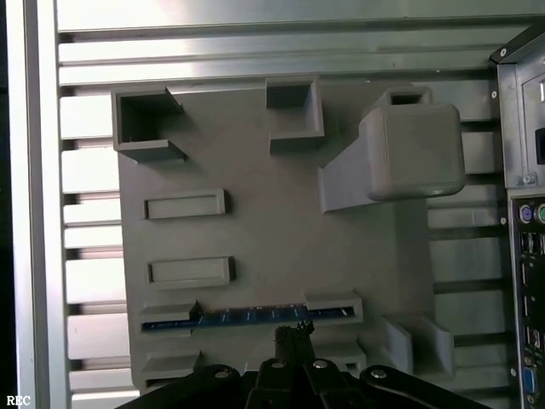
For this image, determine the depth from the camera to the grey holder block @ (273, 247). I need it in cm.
23.7 centimetres.

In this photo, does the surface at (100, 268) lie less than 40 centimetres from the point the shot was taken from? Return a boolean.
True

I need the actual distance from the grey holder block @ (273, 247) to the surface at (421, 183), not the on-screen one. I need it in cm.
14.7 centimetres.

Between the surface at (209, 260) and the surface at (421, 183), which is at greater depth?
The surface at (209, 260).

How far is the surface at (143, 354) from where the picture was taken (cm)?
23.4 centimetres.

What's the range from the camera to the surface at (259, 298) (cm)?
23.6 centimetres.

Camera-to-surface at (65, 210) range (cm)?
24.2 centimetres.

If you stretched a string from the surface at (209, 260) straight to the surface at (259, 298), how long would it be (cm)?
4.4 centimetres.

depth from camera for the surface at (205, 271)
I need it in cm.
22.6 centimetres.

